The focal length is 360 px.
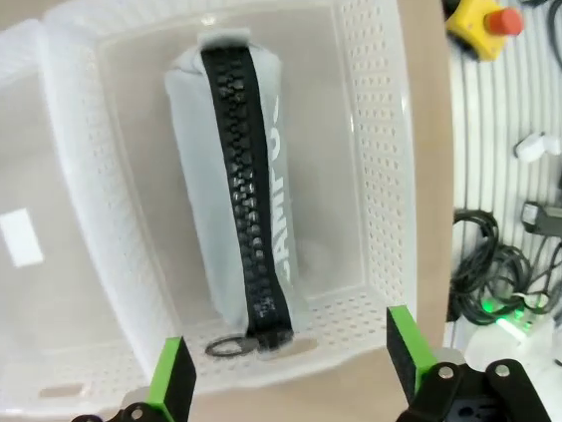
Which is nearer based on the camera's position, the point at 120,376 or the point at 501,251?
the point at 120,376

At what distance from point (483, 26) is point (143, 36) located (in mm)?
385

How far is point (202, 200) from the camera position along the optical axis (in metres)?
0.28

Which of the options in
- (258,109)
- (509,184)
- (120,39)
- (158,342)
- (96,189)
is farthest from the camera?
(509,184)

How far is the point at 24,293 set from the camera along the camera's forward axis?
27.5cm

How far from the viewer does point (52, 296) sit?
0.28 m

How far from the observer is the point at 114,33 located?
22.4 cm

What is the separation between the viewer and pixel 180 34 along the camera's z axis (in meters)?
0.24

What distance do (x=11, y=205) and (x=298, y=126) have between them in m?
0.25

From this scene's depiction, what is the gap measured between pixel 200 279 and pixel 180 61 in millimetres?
180

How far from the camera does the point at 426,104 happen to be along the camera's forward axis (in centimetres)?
29.8

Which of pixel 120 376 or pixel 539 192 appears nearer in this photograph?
pixel 120 376

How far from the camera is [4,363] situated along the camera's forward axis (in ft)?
0.92

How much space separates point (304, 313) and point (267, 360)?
56 millimetres

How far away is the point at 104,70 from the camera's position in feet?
0.77

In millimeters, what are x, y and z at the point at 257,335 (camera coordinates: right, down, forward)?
(-16, 83, 231)

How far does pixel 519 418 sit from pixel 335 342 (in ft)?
0.73

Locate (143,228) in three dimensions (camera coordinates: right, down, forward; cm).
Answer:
(-11.2, 1.4, 28.2)

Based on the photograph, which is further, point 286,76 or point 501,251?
point 501,251

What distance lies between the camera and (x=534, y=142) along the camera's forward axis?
460 millimetres

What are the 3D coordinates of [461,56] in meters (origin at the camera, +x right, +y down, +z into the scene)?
(0.248, -0.215, 0.424)

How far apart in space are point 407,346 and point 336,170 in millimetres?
205

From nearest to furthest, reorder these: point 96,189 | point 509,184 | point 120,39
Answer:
point 96,189 → point 120,39 → point 509,184
